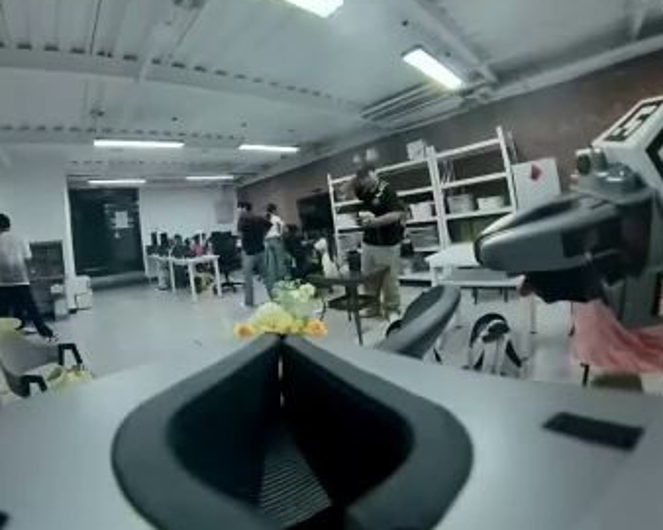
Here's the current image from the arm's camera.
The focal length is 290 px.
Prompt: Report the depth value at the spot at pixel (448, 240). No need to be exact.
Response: The camera is 424 cm from the spot at pixel (448, 240).

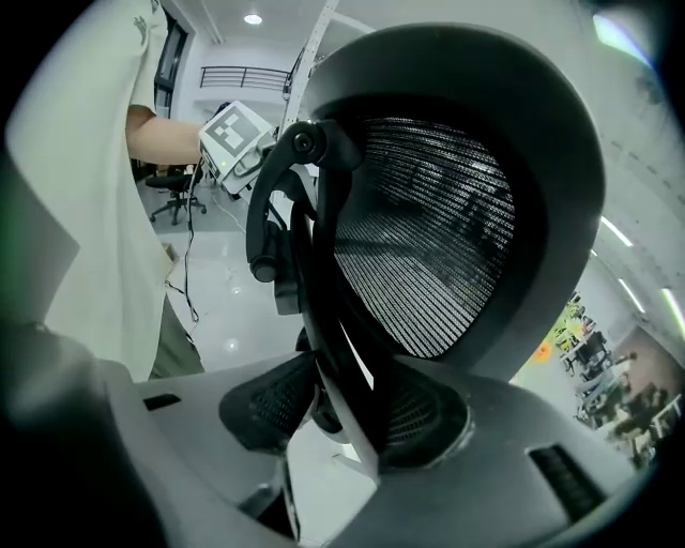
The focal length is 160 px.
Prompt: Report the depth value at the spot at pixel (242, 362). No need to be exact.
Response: The camera is 89 cm from the spot at pixel (242, 362).

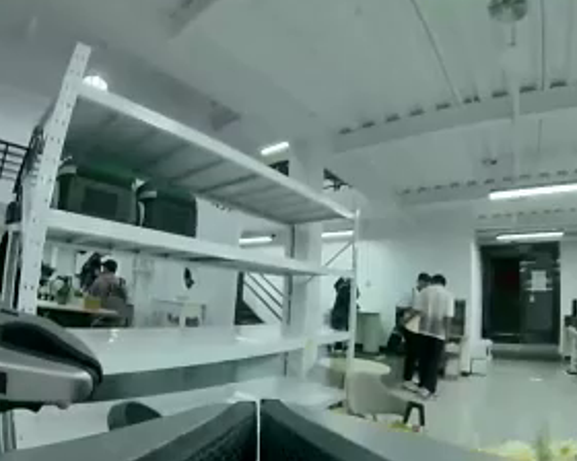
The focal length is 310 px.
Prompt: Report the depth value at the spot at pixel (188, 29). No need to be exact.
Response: The camera is 161 cm from the spot at pixel (188, 29).

